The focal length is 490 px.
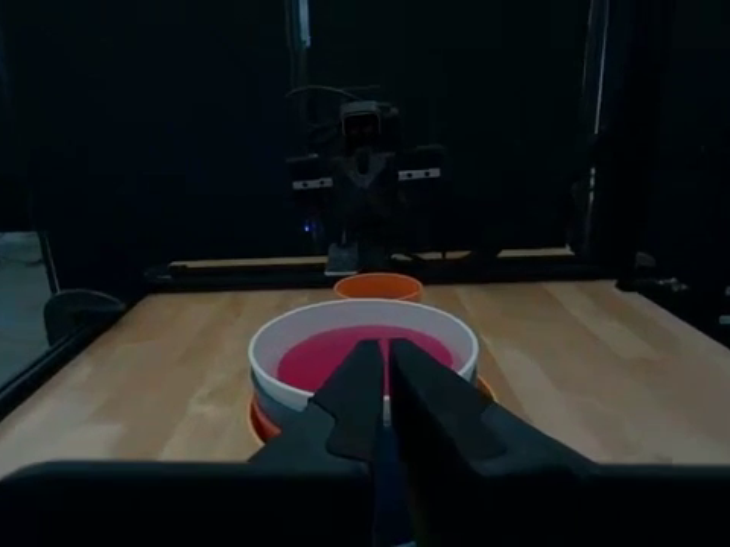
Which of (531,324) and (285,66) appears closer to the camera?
(531,324)

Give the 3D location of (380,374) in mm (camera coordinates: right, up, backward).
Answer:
(3, -18, -85)

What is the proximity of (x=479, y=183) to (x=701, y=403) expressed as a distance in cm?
78.7

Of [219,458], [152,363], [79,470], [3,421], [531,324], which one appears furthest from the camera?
[531,324]

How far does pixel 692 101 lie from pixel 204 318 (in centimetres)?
76.2

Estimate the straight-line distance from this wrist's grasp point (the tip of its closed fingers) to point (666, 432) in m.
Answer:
0.392

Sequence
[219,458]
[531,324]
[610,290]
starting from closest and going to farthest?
[219,458]
[531,324]
[610,290]

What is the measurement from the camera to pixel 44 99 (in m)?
1.164

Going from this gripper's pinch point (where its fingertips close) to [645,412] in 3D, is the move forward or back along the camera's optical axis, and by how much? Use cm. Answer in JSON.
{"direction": "forward", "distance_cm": 32.2}

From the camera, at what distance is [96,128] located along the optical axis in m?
1.174

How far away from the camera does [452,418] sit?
0.229ft

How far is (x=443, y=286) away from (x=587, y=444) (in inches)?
15.30

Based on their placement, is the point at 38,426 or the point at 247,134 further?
the point at 247,134

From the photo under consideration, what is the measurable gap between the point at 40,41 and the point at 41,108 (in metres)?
0.155

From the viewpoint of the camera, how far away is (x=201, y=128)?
1.163 meters

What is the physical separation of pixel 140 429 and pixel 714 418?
1.588 feet

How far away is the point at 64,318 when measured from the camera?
24.06 inches

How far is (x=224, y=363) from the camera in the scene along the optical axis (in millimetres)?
526

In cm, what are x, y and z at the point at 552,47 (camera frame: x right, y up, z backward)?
(40.5, 48.9, -109.0)

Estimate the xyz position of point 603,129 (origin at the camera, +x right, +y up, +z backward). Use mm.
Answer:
(368, 223, -784)

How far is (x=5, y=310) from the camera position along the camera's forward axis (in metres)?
2.745

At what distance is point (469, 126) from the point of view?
113.4 cm

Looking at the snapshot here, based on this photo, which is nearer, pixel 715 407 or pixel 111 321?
pixel 715 407

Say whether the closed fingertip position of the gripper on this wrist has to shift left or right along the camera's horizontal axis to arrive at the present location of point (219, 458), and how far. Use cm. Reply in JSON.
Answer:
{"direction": "left", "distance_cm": 11.7}

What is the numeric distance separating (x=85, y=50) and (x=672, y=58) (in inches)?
47.38

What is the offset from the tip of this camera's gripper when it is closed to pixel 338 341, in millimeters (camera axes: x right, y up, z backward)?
(-24, -32, -267)

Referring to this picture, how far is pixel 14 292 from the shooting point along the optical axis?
119.58 inches
